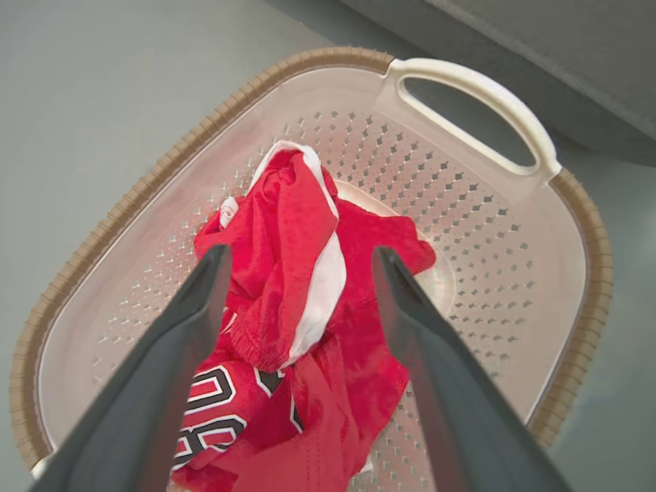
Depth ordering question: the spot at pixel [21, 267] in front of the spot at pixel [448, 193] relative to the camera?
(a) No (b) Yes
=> (a) No
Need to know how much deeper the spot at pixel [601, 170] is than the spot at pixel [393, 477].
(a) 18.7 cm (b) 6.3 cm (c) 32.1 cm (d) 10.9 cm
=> (a) 18.7 cm
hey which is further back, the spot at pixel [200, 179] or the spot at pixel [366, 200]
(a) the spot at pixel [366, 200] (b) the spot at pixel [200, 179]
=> (a) the spot at pixel [366, 200]
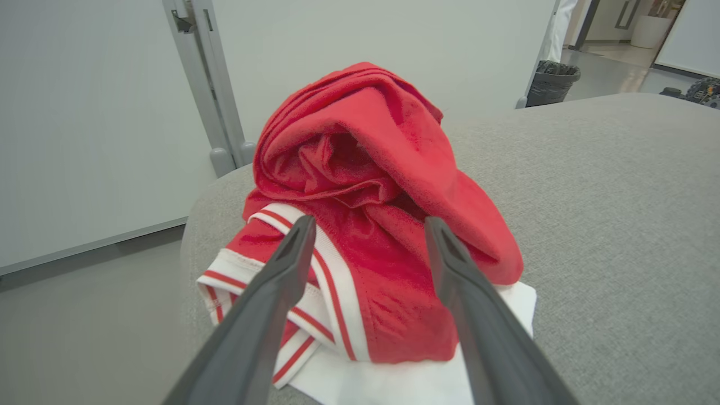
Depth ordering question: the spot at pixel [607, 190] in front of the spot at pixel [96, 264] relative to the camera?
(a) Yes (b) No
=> (a) Yes
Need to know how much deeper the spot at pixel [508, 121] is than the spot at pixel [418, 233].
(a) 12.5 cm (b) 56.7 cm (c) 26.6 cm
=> (c) 26.6 cm
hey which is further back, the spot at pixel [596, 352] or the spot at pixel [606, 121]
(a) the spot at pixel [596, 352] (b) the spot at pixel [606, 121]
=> (b) the spot at pixel [606, 121]
